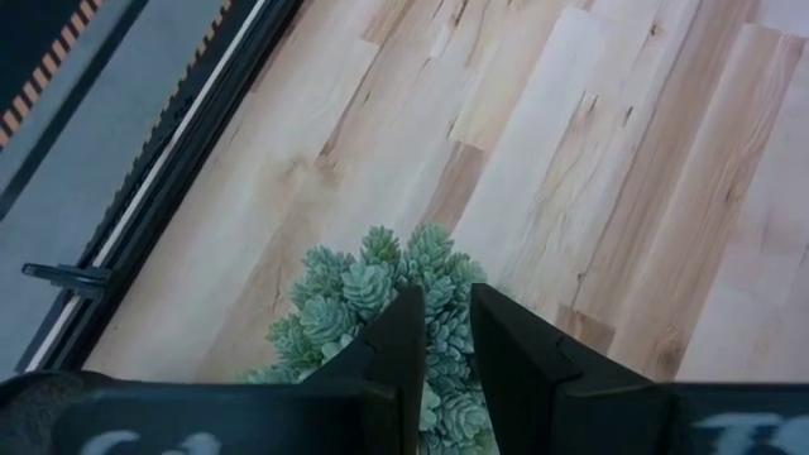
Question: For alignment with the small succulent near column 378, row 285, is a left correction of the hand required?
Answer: yes

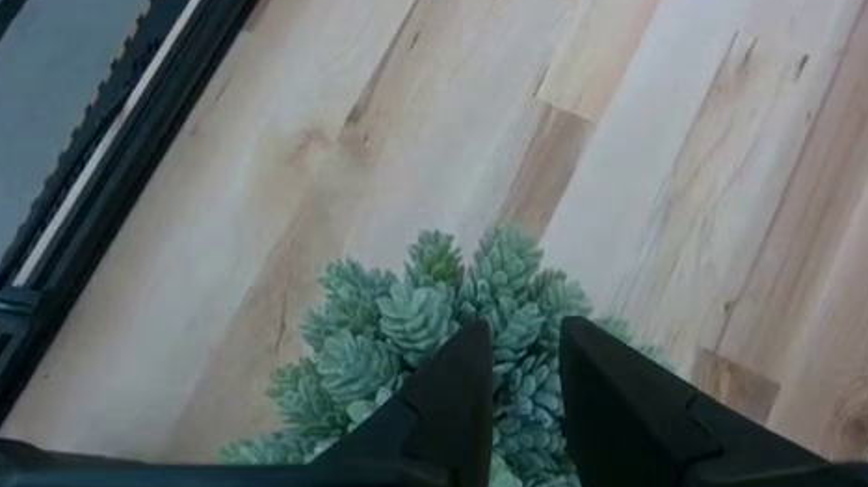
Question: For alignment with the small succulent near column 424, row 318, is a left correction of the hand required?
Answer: yes

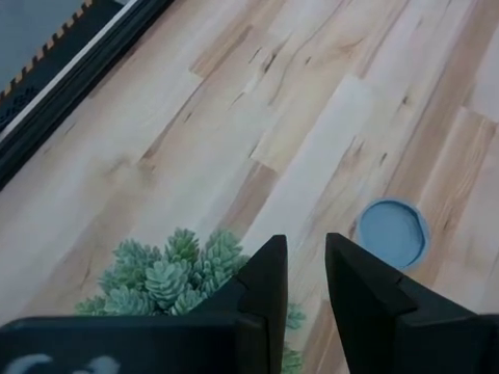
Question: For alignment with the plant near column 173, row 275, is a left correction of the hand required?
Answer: yes

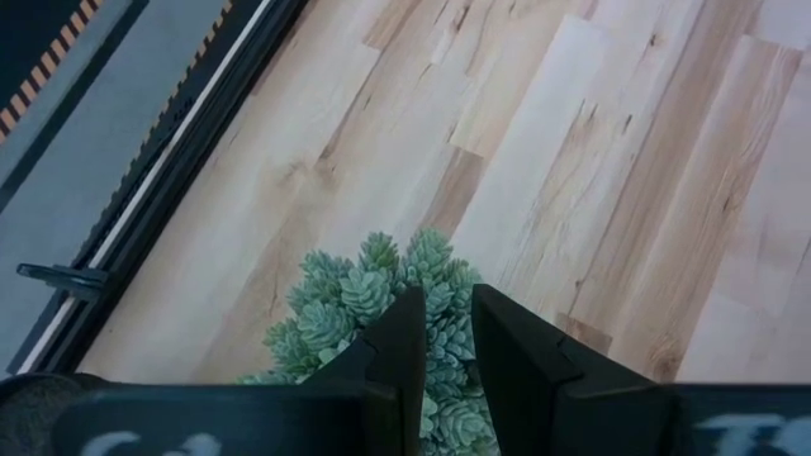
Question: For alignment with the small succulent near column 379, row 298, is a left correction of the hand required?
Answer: yes

